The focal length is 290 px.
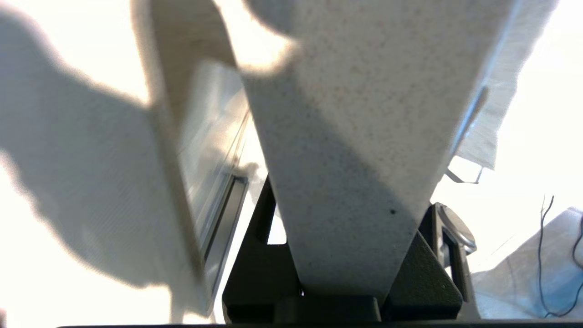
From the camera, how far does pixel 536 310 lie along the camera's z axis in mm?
1434

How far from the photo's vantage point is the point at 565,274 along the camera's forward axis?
4.506 ft

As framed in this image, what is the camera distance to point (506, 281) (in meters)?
1.429

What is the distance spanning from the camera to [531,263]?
4.512ft

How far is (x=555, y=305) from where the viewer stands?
1.385 metres
